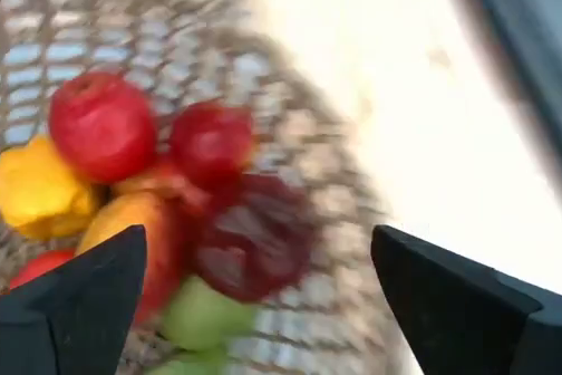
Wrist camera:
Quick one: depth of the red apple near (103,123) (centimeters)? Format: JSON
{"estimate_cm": 23.4}
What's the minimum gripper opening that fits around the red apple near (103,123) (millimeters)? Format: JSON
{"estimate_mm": 69}
